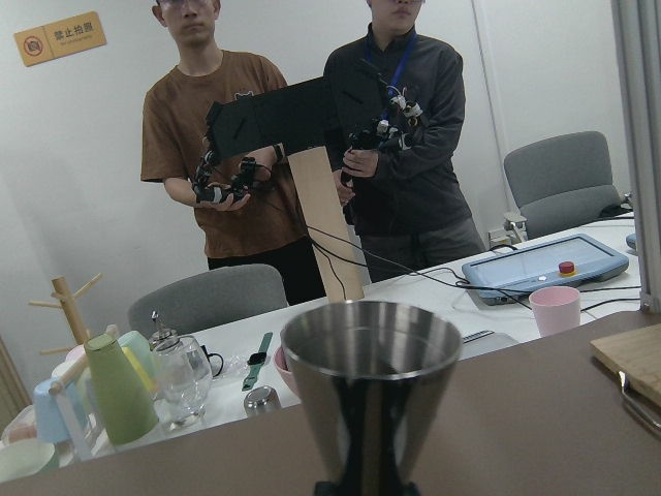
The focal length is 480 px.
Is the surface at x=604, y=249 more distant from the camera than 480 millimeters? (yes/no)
yes

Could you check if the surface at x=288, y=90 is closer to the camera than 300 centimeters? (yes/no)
yes

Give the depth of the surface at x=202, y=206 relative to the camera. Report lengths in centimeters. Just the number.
155.5

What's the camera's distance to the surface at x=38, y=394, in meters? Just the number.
0.748

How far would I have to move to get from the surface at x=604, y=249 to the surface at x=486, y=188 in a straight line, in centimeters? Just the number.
155.8

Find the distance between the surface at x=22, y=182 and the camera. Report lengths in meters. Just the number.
2.341

